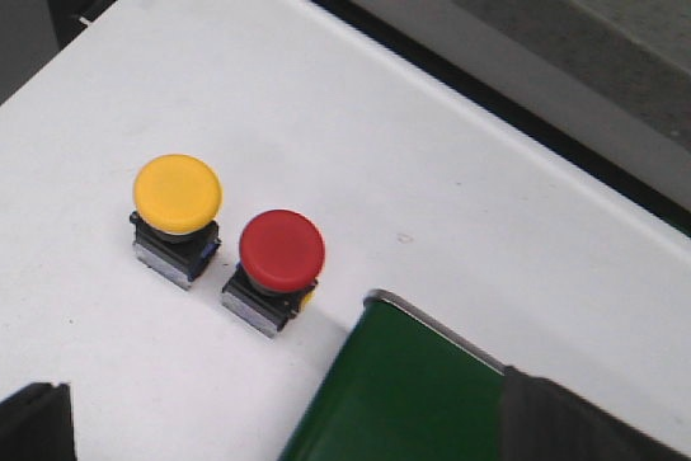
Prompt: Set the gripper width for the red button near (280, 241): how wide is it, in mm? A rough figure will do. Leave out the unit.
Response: 36

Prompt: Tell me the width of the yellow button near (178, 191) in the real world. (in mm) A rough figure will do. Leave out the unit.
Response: 37

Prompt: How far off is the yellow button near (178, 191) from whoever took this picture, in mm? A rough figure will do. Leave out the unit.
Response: 268

